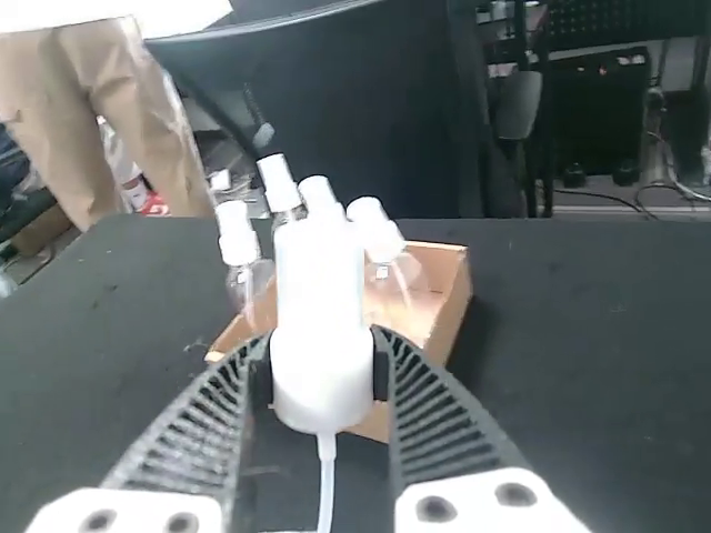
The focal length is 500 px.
Along the camera's viewing axis, the spot at pixel (361, 109) is 64.2 cm out.
From the viewpoint of this photo, the spot at pixel (314, 448) is 33.4 cm away.
The distance between the lens and the spot at pixel (34, 503) is 35.7 cm.
The range from the camera to the spot at pixel (636, 148) is 131.0 cm.
The spot at pixel (98, 451) is at a depth of 37.9 cm.
From where the picture was taken, the spot at pixel (684, 390) is about 29.8 cm away.
